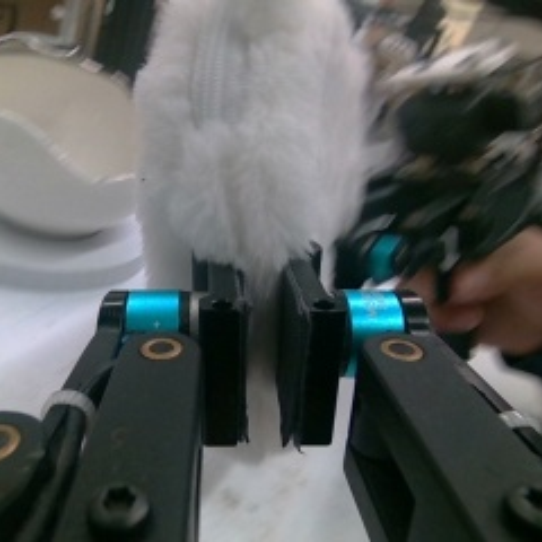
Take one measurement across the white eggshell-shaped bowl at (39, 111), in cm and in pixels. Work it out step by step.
Actual span: about 12.1 cm
Edges: (40, 35), (40, 231)
Apparent span = 231 - 35 = 196 px
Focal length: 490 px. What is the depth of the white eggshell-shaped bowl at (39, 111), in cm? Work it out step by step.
Depth = focal length * actual span / apparent span = 490 * 12.1 / 196 = 30.2 cm
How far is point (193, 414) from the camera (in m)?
0.062
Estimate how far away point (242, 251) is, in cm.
10.6
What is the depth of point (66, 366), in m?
0.242
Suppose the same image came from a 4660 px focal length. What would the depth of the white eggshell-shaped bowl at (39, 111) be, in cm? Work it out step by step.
Depth = focal length * actual span / apparent span = 4660 * 12.1 / 196 = 287.7 cm
